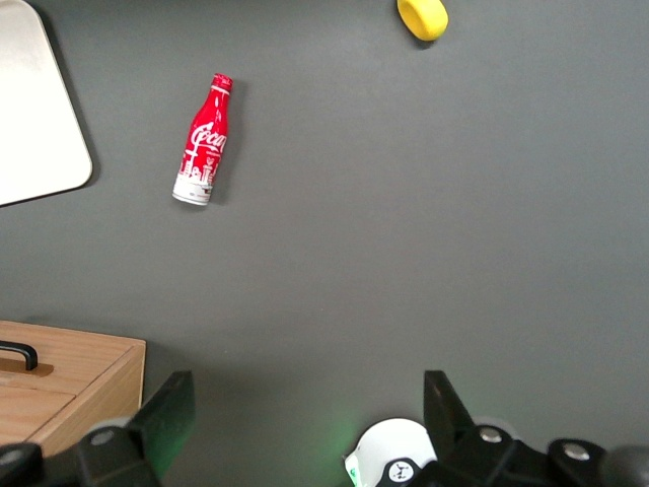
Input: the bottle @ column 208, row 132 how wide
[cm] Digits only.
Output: 5.2
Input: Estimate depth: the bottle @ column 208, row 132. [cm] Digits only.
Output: 55.9
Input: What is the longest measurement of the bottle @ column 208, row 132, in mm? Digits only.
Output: 189
